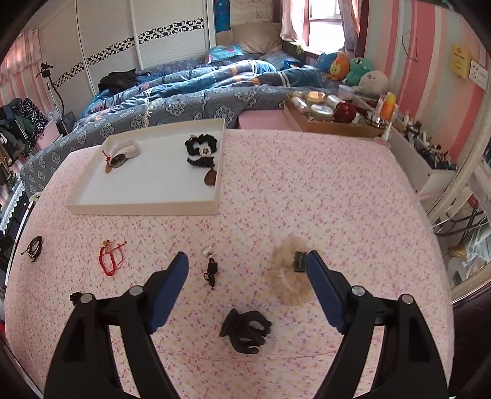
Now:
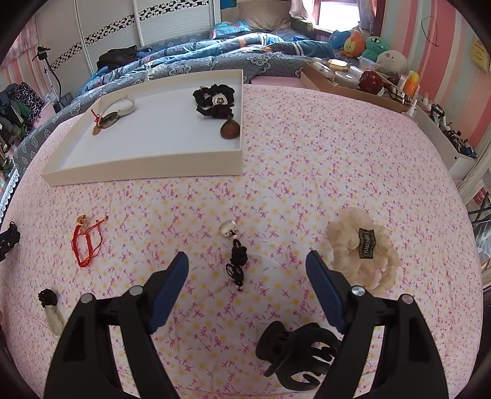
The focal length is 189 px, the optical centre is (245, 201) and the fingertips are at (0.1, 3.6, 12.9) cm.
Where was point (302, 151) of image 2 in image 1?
[263, 193]
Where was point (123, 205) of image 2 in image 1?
[137, 233]
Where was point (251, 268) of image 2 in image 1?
[220, 276]
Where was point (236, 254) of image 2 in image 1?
[210, 266]
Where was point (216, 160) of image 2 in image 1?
[199, 205]
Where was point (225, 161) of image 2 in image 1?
[205, 206]
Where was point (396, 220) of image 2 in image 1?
[337, 243]
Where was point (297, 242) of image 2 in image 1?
[250, 260]
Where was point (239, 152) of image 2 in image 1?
[215, 200]
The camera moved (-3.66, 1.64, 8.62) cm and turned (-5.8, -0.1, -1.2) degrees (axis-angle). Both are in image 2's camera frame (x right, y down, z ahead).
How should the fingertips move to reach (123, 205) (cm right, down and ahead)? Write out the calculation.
In image 1: (137, 233)
Lens distortion: too large to triangulate
Depth ~ 17.1 cm
Right of the camera ~ -13.0 cm
Down from the camera ~ 0.4 cm
From the fingertips = (right, down, depth) - fingertips = (-13.0, 0.4, 17.1) - (0.1, 3.6, 12.9) = (-13.1, -3.2, 4.2) cm
Between the fingers? no
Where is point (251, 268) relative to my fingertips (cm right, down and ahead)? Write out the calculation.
In image 1: (220, 276)
Lens distortion: too large to triangulate
Depth ~ 13.9 cm
Right of the camera ~ 0.4 cm
Down from the camera ~ 5.1 cm
From the fingertips = (right, down, depth) - fingertips = (0.4, 5.1, 13.9) - (0.1, 3.6, 12.9) = (0.3, 1.5, 1.0) cm
Between the fingers? maybe
